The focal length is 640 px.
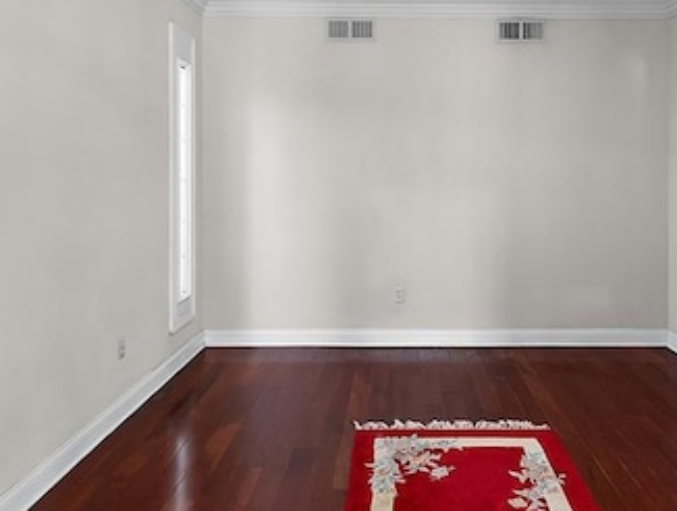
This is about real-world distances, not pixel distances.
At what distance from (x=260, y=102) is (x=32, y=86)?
2.42 metres

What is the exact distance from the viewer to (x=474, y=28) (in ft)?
16.2

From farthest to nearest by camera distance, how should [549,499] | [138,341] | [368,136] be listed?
[368,136]
[138,341]
[549,499]

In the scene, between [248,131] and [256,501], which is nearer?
[256,501]

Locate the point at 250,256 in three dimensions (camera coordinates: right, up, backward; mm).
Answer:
(-676, 10, -5390)

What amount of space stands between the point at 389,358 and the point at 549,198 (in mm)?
1833

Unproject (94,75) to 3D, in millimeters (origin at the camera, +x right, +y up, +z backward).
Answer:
(-1251, 960, -3543)

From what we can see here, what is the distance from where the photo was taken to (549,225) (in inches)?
199

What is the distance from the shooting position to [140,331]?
4.28m

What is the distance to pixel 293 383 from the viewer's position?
452 cm

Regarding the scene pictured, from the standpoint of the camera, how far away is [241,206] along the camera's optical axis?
535 centimetres

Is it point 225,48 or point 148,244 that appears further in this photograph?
point 225,48

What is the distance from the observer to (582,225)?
16.4 ft

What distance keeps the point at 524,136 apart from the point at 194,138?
2.65 m

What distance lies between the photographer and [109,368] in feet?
12.7

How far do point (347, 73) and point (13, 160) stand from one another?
2882 mm

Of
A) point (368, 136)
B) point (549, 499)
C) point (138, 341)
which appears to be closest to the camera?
point (549, 499)

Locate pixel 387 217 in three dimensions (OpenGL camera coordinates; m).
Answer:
(0.43, 0.33, -5.22)

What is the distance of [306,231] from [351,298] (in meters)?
0.66

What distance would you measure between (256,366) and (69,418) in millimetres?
1646

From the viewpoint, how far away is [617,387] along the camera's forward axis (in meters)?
4.14

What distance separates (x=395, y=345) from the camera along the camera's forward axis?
17.4 ft

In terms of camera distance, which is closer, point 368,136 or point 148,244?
point 148,244
